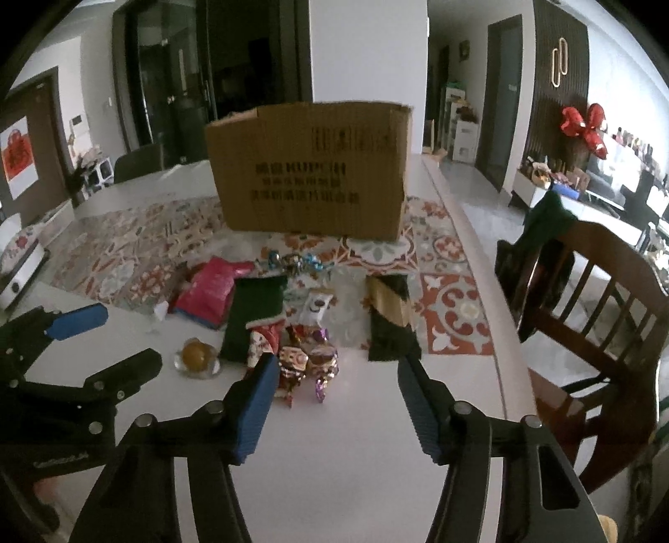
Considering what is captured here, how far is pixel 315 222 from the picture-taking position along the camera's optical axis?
0.30 m

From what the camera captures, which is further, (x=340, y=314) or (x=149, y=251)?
(x=149, y=251)

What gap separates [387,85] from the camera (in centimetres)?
100.8

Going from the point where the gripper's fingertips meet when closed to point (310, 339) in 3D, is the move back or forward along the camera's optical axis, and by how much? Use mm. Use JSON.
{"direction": "forward", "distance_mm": 60}

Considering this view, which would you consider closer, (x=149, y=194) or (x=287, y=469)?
(x=287, y=469)

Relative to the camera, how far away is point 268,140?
0.23 metres

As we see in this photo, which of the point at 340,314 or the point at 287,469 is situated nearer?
the point at 287,469

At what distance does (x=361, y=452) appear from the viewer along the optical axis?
0.14m

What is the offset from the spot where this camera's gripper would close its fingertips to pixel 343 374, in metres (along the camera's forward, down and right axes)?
(0.056, 0.028, 0.003)

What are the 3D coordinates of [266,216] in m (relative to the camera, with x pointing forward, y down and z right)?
(0.305, -0.089, -0.090)

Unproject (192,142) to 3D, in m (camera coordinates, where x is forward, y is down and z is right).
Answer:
(1.432, -1.052, -1.059)

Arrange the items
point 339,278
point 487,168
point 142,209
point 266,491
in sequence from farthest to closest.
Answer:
1. point 487,168
2. point 142,209
3. point 339,278
4. point 266,491

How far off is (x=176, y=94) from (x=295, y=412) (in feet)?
6.75

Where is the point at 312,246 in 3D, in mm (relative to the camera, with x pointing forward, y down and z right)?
(300, -49, -31)

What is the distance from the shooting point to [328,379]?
178 millimetres

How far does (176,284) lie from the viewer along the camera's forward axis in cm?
24.1

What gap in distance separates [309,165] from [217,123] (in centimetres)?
14.0

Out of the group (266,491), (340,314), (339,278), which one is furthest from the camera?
(339,278)

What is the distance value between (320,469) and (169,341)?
0.18 m

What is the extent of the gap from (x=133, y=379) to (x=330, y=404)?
0.13m

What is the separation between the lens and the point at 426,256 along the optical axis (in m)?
0.28

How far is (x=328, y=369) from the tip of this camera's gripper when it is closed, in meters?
0.05

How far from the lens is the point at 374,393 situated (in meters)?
0.17

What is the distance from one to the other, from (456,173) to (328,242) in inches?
115.24

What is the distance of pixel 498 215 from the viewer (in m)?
1.86

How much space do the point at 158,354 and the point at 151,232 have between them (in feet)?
1.17

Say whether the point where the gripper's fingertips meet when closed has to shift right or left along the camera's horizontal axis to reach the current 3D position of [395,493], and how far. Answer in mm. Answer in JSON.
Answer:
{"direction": "right", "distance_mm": 34}
